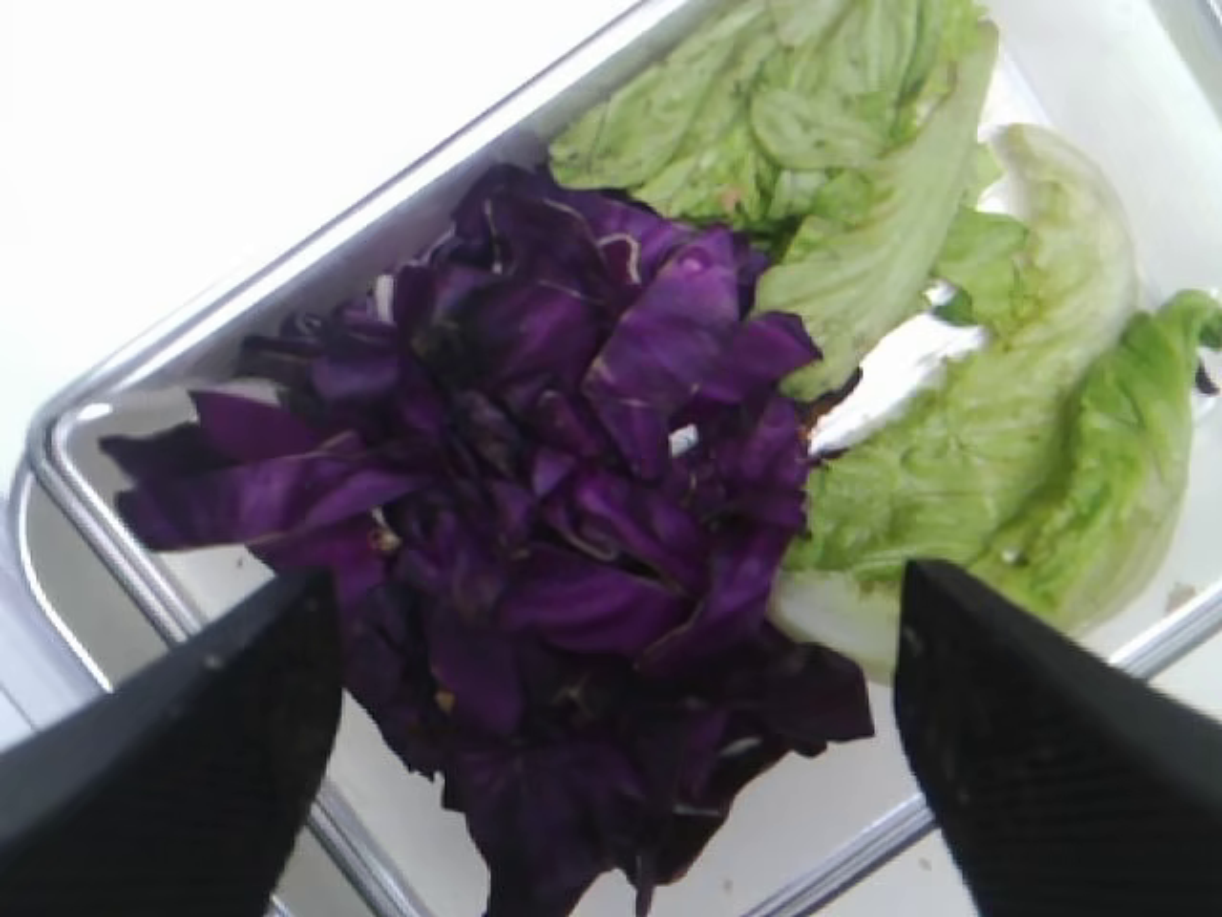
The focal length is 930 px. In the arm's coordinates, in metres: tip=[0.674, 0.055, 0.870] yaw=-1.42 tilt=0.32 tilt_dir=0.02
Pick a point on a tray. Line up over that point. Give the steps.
Tray: pixel (1096, 71)
Spot straight below the gripper: (604, 556)
Offset right in the image ~ 0.097 m
Offset up in the image ~ 0.091 m
Image right, in the arm's axes = (cos(yaw), sin(yaw)) = (cos(-1.42), sin(-1.42)) = (0.150, -0.989)
Image up, in the arm's axes = (-sin(yaw), cos(yaw)) = (0.989, 0.150)
Move = offset right * image right + offset up * image up = 0.097 * (0.150, -0.989) + 0.091 * (0.989, 0.150) = (0.105, -0.082) m
New position = tip + move = (0.674, 0.055) + (0.105, -0.082) = (0.779, -0.027) m
Distance to move = sqrt(0.105**2 + (-0.082)**2) = 0.133 m
Lined up already (within 0.02 m)? 0.133 >= 0.02, so no
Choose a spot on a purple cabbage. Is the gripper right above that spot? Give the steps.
Purple cabbage: pixel (541, 467)
Spot straight below the gripper: (604, 556)
Offset right in the image ~ -0.012 m
Offset up in the image ~ 0.016 m
Image right, in the arm's axes = (cos(yaw), sin(yaw)) = (cos(-1.42), sin(-1.42)) = (0.150, -0.989)
Image up, in the arm's axes = (-sin(yaw), cos(yaw)) = (0.989, 0.150)
Move = offset right * image right + offset up * image up = -0.012 * (0.150, -0.989) + 0.016 * (0.989, 0.150) = (0.014, 0.014) m
New position = tip + move = (0.674, 0.055) + (0.014, 0.014) = (0.688, 0.069) m
Distance to move = sqrt(0.014**2 + 0.014**2) = 0.01980 m
Lined up (within 0.02 m)? 0.01980 < 0.02, so yes
